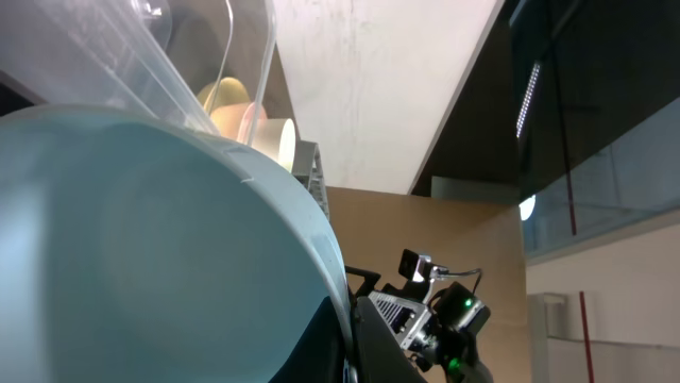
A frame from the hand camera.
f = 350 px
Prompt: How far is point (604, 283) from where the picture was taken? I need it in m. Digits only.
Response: 2.05

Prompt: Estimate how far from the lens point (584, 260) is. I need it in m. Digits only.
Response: 2.17

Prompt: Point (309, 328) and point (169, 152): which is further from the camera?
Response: point (169, 152)

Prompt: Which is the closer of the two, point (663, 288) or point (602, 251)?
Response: point (663, 288)

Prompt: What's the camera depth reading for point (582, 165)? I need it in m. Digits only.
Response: 2.09

